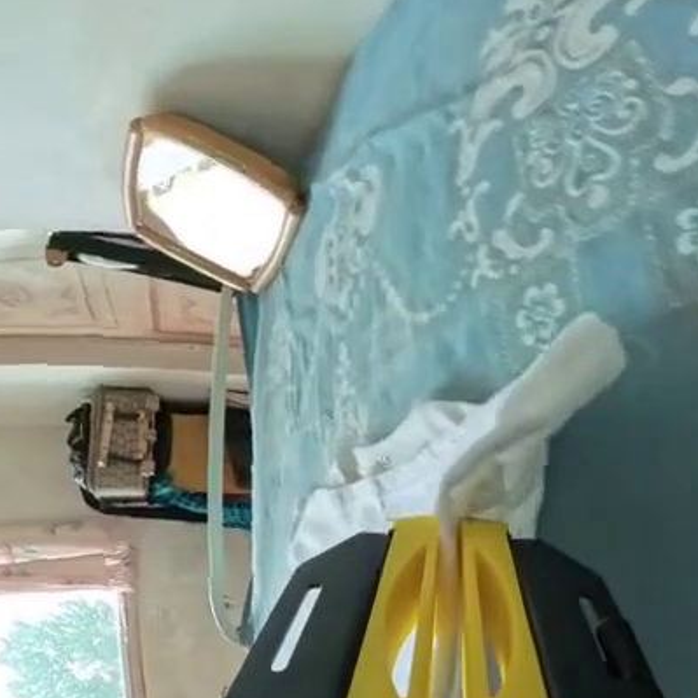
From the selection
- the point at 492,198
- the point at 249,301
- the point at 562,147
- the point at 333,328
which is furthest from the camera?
the point at 249,301

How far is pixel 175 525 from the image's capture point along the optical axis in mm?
3846

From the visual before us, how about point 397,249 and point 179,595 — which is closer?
point 397,249

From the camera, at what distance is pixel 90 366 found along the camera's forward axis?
286.1 cm

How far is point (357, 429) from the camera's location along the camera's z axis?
70.8 centimetres

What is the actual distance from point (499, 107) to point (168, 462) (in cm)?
321.7

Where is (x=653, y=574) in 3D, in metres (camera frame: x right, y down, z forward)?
(0.167, 0.114, 0.213)

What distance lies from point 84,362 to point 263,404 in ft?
6.267

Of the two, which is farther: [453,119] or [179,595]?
[179,595]

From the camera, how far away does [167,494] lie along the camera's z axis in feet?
10.461

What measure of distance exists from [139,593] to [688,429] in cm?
429.1

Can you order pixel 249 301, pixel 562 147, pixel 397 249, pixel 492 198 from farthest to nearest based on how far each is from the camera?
pixel 249 301 > pixel 397 249 > pixel 492 198 > pixel 562 147

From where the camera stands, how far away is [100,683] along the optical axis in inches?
133.01

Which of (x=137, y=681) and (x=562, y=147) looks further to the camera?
(x=137, y=681)

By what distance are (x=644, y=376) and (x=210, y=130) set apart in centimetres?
117.8

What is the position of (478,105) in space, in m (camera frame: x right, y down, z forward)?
(0.124, -0.271, 0.514)

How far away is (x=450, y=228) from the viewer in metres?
0.534

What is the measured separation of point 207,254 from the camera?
156.8 centimetres

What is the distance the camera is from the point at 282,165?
1.335 metres

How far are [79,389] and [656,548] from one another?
357.0 centimetres

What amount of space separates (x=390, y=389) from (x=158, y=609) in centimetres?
392.2

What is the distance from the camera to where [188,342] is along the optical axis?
298.0 centimetres

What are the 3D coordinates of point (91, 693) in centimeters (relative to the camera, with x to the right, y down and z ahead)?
(-245.8, 270.5, 332.4)
